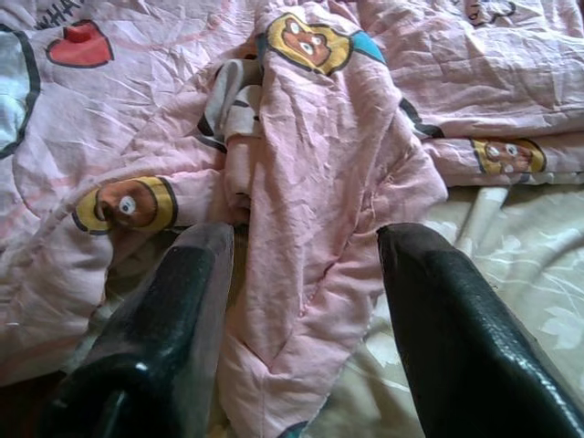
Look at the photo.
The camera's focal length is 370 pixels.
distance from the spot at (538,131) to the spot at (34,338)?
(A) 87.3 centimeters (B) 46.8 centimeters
B

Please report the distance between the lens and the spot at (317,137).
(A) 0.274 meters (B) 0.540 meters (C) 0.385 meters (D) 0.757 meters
A

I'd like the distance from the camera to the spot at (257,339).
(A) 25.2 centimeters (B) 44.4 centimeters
A

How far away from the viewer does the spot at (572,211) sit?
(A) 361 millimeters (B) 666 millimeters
A

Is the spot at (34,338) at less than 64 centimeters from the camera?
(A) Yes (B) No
A

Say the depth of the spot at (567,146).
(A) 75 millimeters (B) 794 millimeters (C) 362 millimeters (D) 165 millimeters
C

